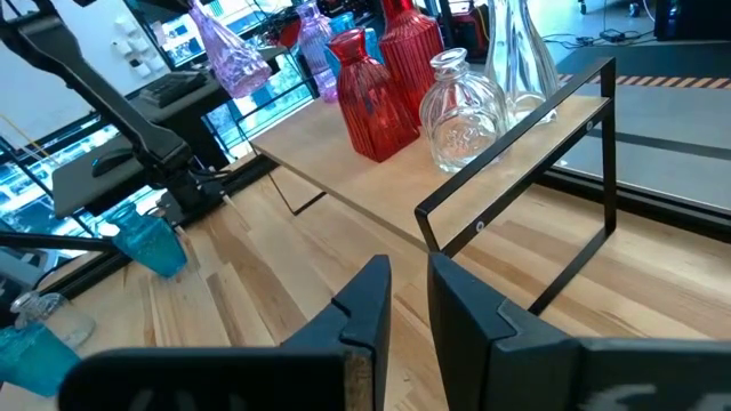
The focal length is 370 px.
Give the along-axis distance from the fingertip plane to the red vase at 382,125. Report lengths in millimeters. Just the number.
246
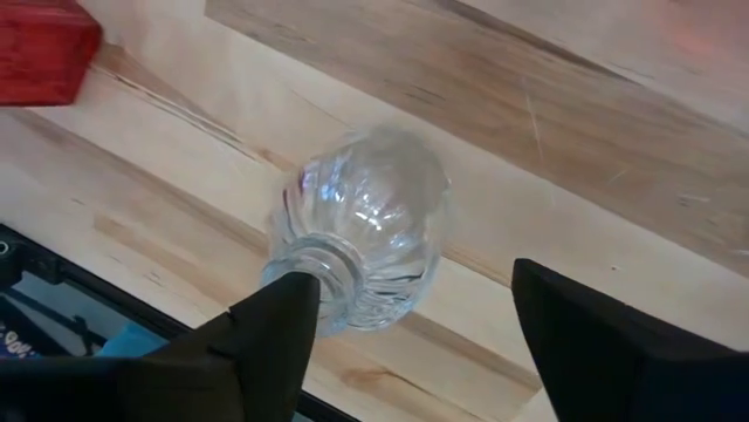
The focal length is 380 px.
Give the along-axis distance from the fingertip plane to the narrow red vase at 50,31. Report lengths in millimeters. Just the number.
82
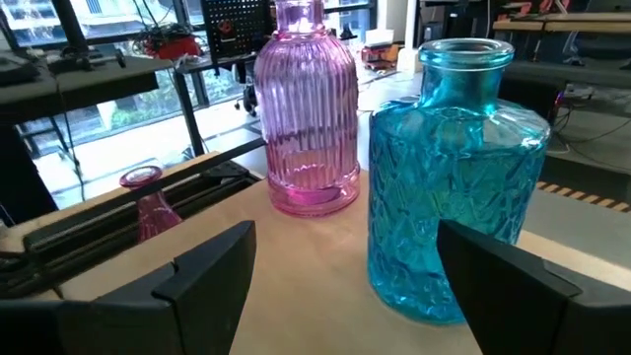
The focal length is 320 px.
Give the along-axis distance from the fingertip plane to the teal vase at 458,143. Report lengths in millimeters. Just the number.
7
